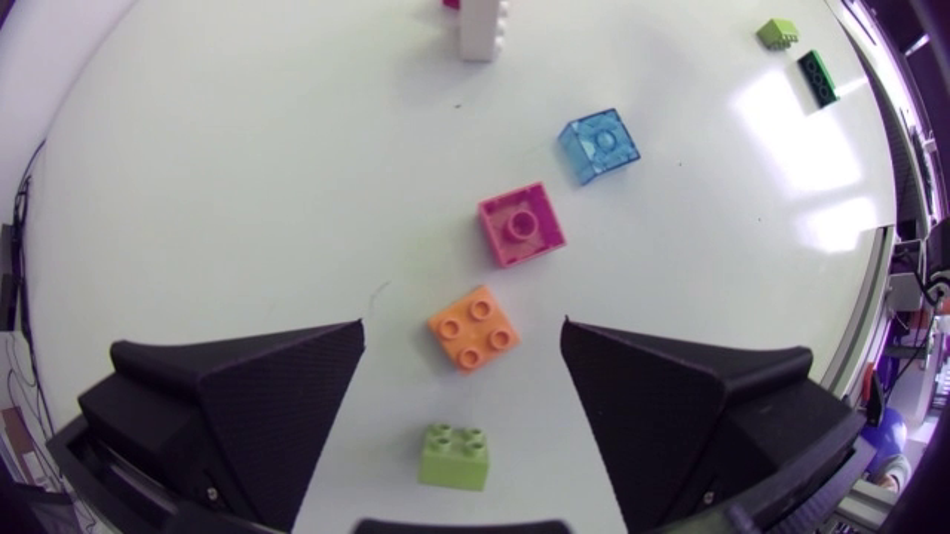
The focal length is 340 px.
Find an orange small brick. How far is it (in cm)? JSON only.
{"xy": [474, 327], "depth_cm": 15.2}
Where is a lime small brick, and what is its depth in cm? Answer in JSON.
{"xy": [456, 454], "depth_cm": 13.2}
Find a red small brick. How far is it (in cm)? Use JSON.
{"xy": [521, 224], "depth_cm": 15.3}
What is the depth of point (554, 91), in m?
0.178
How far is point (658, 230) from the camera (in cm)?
16.9
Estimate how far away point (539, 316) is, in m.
0.166
